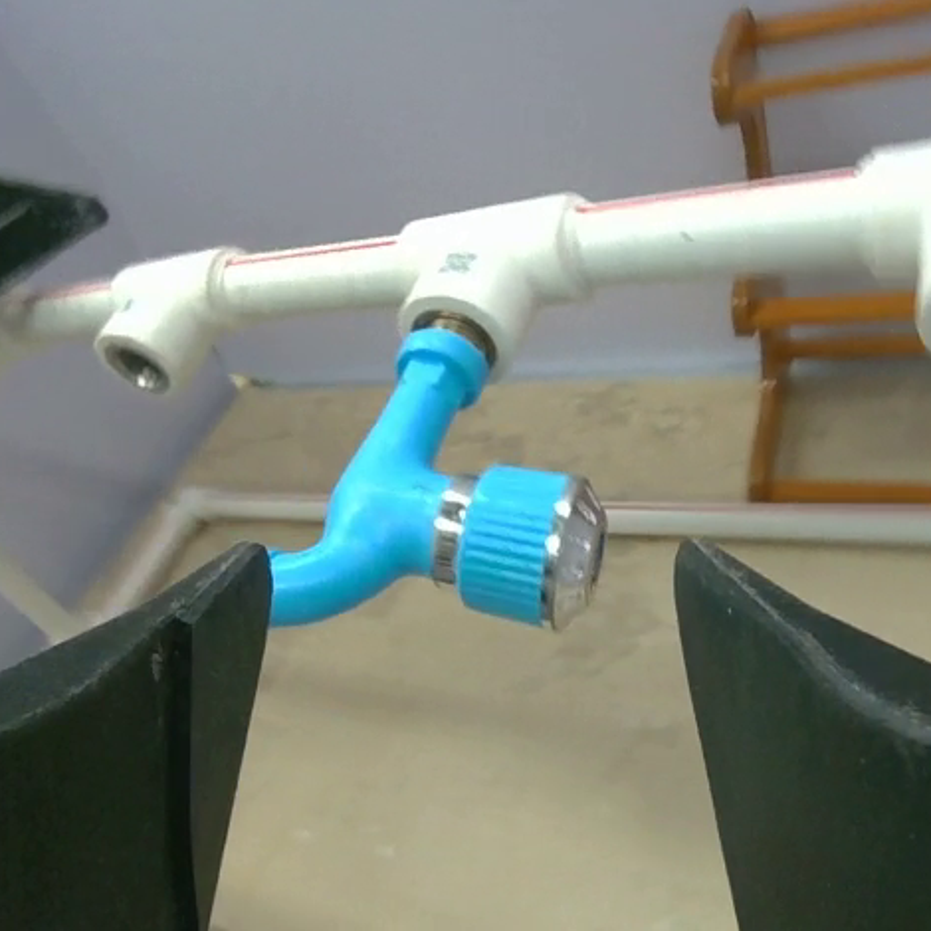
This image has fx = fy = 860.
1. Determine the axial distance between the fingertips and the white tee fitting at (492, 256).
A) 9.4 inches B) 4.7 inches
B
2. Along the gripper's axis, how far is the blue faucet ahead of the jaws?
1.1 inches
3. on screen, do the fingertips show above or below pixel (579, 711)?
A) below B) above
B
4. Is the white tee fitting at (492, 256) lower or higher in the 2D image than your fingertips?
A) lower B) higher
B
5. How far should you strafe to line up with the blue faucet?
Right: 0.2 inches
